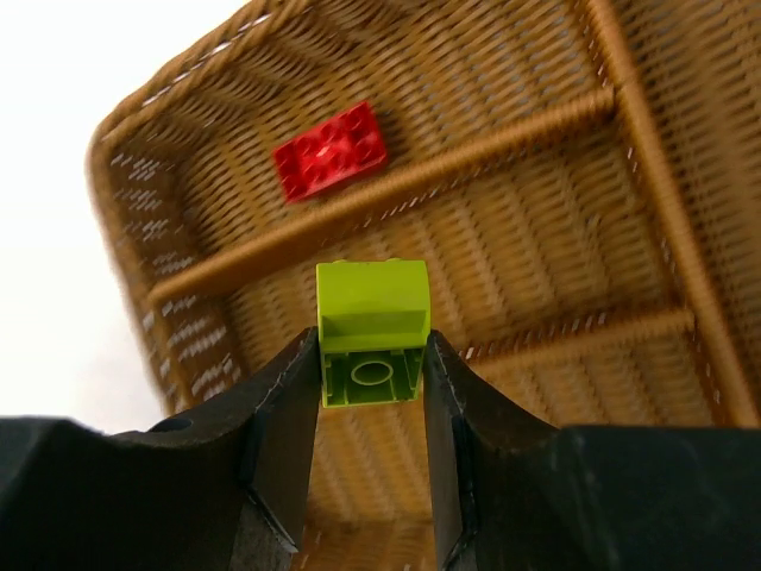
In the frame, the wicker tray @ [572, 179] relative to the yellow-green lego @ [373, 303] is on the right.
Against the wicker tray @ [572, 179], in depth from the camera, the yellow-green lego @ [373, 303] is closer.
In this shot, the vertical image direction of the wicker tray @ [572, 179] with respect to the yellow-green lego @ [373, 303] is up.
